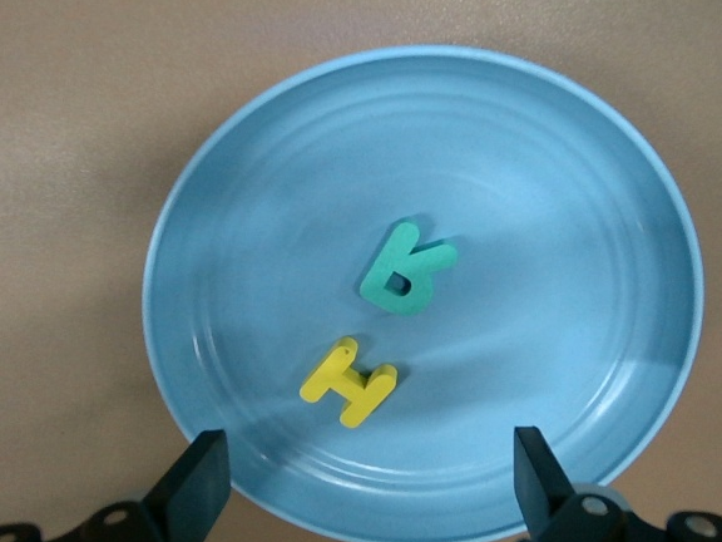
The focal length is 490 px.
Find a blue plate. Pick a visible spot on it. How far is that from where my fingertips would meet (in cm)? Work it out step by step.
Where the fingertips would meet: pixel (371, 434), depth: about 16.4 cm
Blue plate: pixel (560, 324), depth: about 19.1 cm
Forward = object depth - fingertip depth = 19.1 - 16.4 = 2.7 cm
Right of the fingertips: about 7.3 cm
Down from the fingertips: about -3.4 cm
Distance = sqrt(forward^2 + right^2 + down^2) = sqrt(2.7^2 + 7.3^2 + (-3.4)^2) = 8.5 cm
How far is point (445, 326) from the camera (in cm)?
19.3
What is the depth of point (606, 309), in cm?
18.7
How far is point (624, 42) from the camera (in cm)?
16.2
